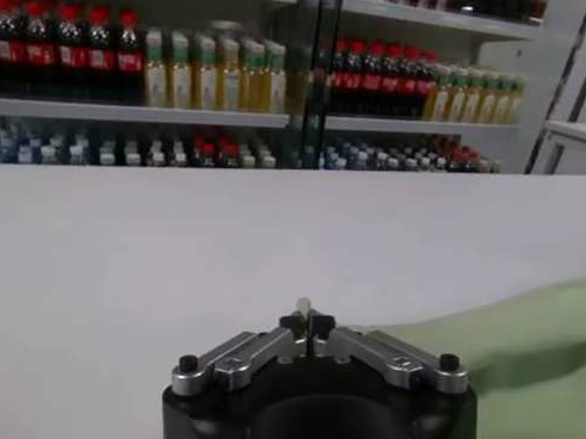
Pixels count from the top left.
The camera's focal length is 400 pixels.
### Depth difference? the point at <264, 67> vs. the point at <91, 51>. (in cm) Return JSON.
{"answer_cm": 19.1}

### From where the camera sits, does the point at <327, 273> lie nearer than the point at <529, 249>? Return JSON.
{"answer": true}

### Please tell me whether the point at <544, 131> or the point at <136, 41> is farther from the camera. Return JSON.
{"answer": "point at <544, 131>"}

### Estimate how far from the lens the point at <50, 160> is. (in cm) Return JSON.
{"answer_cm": 108.6}

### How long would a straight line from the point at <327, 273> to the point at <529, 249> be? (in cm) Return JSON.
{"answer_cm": 26.4}

